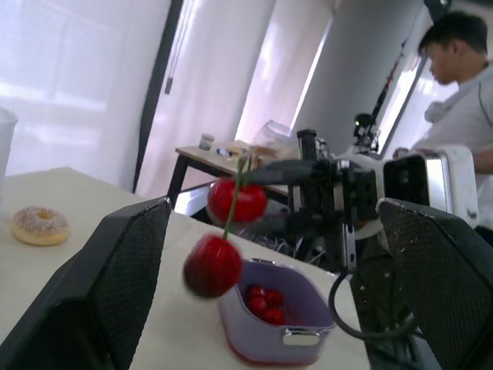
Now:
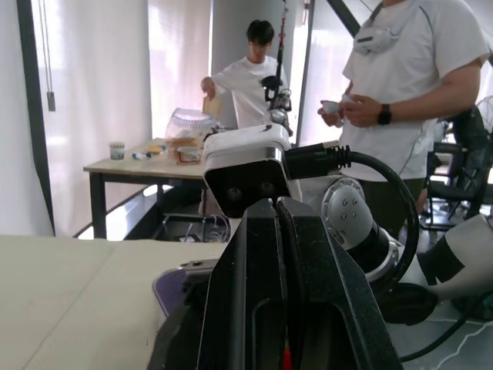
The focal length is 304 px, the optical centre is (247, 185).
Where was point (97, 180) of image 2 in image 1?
[182, 162]
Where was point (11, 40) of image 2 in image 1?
[158, 30]
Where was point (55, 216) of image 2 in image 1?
[139, 181]
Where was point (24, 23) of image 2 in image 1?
[172, 18]
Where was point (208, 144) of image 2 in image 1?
moved
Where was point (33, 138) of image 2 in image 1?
[146, 112]
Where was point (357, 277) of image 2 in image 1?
on the gripper
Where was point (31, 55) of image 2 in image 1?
[168, 44]
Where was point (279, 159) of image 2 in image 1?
moved
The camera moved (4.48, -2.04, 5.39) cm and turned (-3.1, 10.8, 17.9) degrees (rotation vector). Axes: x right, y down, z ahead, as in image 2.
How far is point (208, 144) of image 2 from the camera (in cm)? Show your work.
Match in image 1: it moved, so can't triangulate
Depth by eye ≈ 16.1 cm
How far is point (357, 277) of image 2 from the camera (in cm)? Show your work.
Match in image 1: it moves with the camera, so can't triangulate
Depth by eye ≈ 6.3 cm
